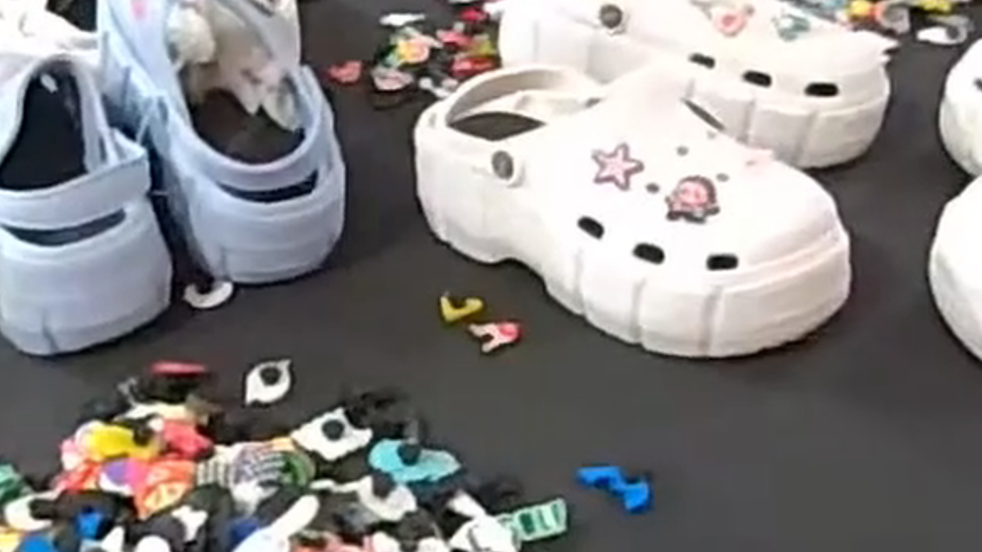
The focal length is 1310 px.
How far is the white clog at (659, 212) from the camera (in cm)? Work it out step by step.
Edge pixels: (444, 97), (833, 315)
Physical size ~ 24.2 cm
Size in the image = sqrt((833 - 444)**2 + (315 - 97)**2) = 446 px
Distance = focal length * physical size / size in the image = 1310 * 24.2 / 446 = 71.1 cm
